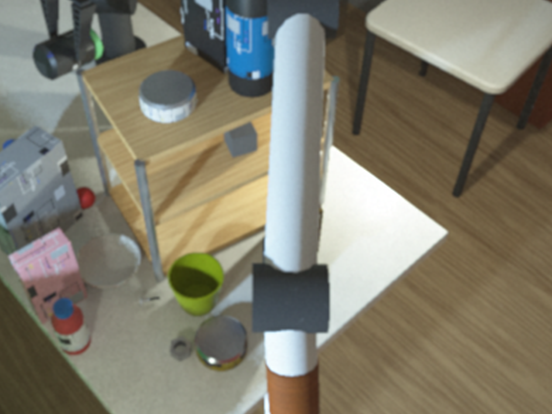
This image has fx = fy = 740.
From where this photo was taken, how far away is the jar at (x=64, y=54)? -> 118.7 cm
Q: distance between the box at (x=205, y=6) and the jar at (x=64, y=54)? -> 26.6 cm
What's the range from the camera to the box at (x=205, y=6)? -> 108.6 cm
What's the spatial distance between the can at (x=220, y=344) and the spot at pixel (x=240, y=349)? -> 3.3 cm
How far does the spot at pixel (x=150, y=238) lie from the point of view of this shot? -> 117.9 cm
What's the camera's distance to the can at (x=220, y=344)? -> 117.7 cm
